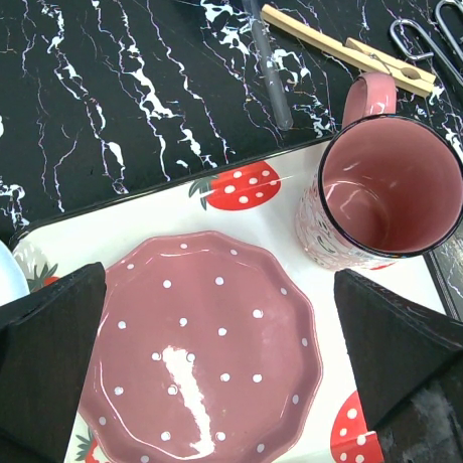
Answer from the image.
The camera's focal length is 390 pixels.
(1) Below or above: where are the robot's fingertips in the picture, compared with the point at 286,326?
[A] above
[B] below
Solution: A
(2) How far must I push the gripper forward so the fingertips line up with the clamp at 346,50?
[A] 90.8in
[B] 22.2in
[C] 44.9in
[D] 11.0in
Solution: D
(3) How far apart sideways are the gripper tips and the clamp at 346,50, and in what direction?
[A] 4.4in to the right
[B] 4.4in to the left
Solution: A
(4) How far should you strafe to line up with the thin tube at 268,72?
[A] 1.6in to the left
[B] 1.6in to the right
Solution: B
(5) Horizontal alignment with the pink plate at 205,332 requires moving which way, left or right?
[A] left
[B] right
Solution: A
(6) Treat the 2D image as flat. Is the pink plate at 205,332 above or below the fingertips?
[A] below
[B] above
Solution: A
